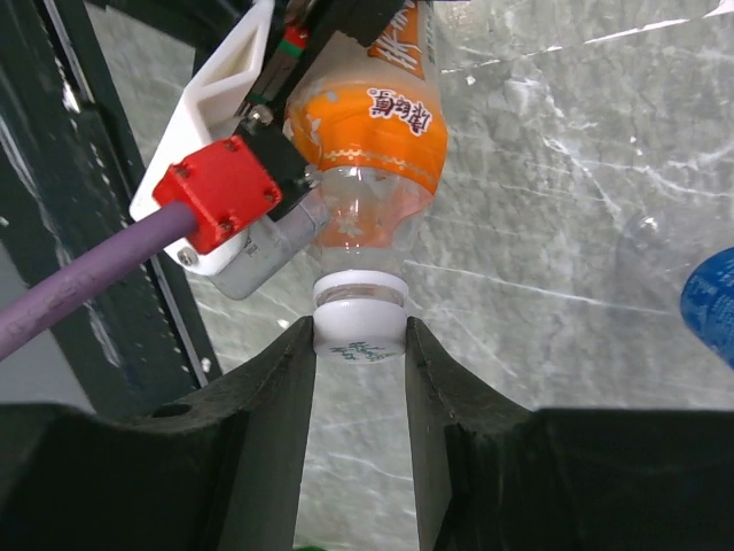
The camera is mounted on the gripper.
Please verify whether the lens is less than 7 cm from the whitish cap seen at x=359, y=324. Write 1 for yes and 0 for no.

0

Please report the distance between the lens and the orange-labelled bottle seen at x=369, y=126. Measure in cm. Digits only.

13.0

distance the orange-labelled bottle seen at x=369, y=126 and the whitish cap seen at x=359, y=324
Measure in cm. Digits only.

5.7

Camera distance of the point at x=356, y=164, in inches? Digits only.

5.1

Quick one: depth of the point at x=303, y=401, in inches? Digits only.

4.8

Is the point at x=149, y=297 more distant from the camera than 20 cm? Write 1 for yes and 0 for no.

1

